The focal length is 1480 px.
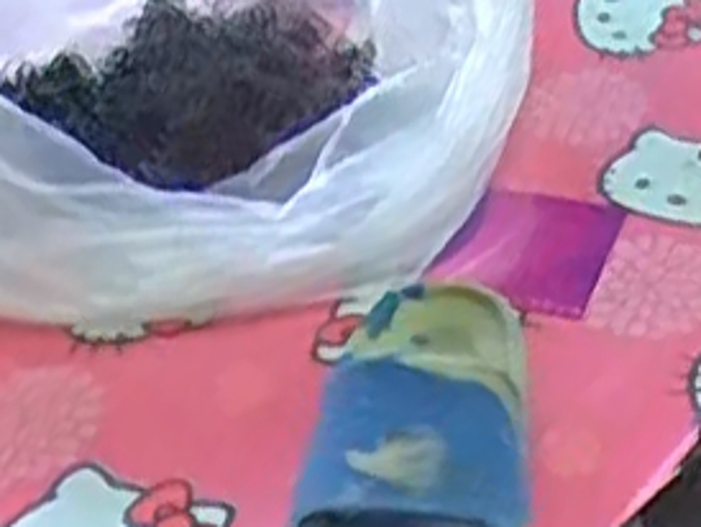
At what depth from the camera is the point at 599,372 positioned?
0.60 m

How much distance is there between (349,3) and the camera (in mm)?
805

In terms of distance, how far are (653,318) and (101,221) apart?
0.24 metres

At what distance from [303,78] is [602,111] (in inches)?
6.15

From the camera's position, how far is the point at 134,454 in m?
0.60

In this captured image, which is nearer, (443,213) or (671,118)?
(443,213)

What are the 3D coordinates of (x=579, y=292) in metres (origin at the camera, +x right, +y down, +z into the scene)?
(0.099, 0.013, 0.635)

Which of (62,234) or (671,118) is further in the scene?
(671,118)

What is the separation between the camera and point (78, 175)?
2.088ft

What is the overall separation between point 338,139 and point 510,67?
96mm

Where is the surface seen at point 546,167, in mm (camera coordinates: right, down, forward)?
(99, -48, 743)

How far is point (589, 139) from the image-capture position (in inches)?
29.40

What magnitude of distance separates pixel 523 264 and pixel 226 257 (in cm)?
13.0

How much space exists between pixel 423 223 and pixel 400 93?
68 mm

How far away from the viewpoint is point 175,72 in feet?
2.55

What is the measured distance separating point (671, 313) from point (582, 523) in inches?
4.81

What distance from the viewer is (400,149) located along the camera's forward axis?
632mm

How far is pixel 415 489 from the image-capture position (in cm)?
50.7

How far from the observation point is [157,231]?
2.050 ft

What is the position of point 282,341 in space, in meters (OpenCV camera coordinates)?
(-0.029, 0.033, 0.638)
